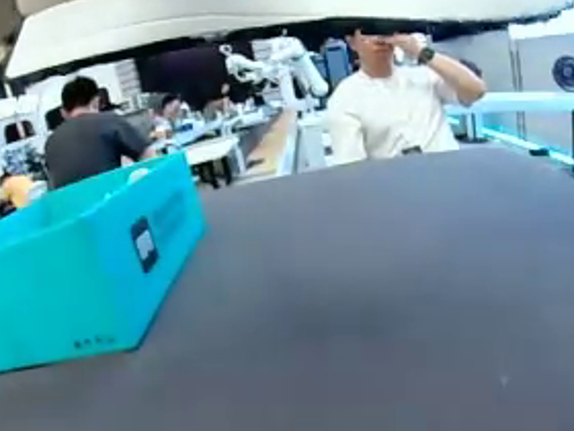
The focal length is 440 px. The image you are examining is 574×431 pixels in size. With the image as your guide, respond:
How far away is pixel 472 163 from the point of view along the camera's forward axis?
833mm

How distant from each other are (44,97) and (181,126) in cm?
396.0

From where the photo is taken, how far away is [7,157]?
551.7cm

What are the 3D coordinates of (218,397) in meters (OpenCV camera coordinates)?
(-0.053, 0.131, 0.297)

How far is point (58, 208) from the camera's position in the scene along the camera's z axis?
722 millimetres

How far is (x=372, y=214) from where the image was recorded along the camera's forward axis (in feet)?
2.040

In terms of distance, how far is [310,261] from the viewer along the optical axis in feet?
1.641

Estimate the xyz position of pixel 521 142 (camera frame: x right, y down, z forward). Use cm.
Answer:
(257.1, -94.0, 434.2)

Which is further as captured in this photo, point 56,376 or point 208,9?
point 56,376

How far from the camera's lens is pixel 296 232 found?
0.606 meters

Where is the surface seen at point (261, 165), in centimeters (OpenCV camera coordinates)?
(-17.1, -33.8, 288.4)

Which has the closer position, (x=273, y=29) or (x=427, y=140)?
(x=273, y=29)

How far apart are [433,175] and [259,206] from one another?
1.065 ft

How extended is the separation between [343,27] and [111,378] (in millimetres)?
338

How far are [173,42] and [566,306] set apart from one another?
34.8 cm

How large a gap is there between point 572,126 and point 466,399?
4.036 meters

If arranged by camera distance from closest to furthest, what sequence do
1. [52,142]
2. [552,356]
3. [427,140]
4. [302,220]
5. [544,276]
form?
[552,356]
[544,276]
[302,220]
[427,140]
[52,142]

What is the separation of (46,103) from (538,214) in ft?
25.197

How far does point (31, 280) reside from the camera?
0.368 m

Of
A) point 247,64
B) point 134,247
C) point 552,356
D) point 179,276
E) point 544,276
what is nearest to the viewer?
point 552,356

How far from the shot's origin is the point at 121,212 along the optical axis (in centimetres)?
42.8

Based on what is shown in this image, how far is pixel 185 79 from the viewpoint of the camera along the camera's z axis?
4.721m
